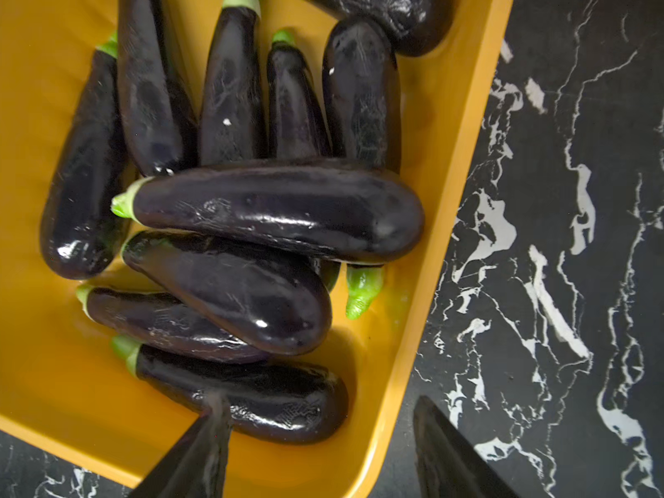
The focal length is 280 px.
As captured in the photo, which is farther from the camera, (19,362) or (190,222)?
(19,362)

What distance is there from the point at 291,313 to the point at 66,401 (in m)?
0.15

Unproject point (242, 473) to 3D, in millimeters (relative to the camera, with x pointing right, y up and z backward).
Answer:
(-49, -114, -148)

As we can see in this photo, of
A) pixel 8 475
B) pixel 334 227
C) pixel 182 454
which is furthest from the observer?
pixel 8 475

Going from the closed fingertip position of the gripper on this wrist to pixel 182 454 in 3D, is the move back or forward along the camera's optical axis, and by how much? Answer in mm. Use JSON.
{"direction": "back", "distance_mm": 27}

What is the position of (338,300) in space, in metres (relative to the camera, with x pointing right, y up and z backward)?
(0.003, -0.032, -0.188)

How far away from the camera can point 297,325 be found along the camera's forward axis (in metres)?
0.12

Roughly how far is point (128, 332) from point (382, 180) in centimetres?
17.9

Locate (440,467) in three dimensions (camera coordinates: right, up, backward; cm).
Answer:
(2.8, -5.4, -7.4)

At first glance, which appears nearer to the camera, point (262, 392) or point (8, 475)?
point (262, 392)

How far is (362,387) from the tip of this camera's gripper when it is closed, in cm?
7.6

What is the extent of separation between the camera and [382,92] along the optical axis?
15.0 centimetres

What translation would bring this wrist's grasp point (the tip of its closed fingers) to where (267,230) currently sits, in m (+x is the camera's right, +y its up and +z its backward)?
(-0.026, 0.059, -0.027)

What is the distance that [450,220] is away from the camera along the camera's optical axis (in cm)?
11.8

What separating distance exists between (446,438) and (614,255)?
187 mm

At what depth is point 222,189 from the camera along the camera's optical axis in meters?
0.12

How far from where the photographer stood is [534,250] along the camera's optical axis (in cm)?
18.4

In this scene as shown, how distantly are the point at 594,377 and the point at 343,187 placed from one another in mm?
202

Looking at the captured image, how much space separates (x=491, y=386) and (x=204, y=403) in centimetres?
18.5

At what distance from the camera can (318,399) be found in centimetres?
15.8

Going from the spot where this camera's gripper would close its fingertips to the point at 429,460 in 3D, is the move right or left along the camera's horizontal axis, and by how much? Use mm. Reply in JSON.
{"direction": "right", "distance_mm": 31}

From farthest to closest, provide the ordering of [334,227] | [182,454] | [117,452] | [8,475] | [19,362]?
[8,475] > [19,362] > [117,452] > [334,227] > [182,454]

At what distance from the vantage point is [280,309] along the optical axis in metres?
0.12

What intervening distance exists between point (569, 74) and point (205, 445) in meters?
0.26

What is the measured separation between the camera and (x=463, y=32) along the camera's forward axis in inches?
5.56

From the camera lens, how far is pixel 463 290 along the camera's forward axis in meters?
0.19
